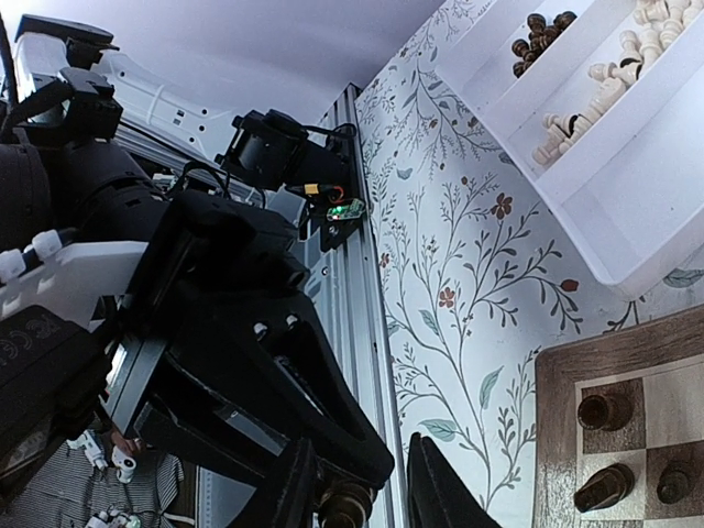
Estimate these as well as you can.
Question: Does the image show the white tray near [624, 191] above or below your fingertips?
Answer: The white tray near [624, 191] appears above the fingertips in the image.

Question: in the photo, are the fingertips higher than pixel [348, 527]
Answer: Yes.

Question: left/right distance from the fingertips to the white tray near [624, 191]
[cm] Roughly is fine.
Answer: Estimate: 15 cm right.

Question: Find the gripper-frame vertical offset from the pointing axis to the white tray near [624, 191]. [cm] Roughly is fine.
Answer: Go 5 cm up.

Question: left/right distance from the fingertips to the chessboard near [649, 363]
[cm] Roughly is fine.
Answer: Estimate: 12 cm right.

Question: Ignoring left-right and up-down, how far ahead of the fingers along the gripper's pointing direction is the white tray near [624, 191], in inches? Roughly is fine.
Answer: Close to 4 in.

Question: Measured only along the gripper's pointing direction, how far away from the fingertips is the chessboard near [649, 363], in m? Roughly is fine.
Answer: Close to 0.03 m.

